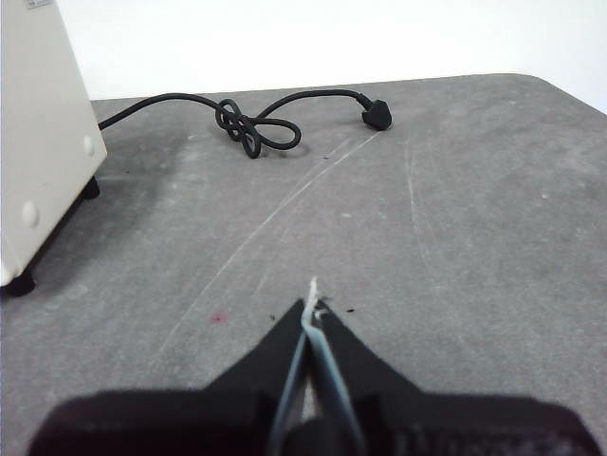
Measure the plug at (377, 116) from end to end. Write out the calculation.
Actual size ~ 3.4 cm
Opposite edges: (371, 104), (383, 129)
Apparent size = sqrt((383 - 371)**2 + (129 - 104)**2) = 28 px
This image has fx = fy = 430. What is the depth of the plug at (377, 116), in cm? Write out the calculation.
Depth = focal length * actual size / apparent size = 430 * 3.4 / 28 = 52.2 cm
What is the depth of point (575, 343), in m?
0.255
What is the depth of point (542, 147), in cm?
47.5
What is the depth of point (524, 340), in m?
0.258
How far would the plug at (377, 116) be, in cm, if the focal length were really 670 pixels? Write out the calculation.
Depth = focal length * actual size / apparent size = 670 * 3.4 / 28 = 81.4 cm
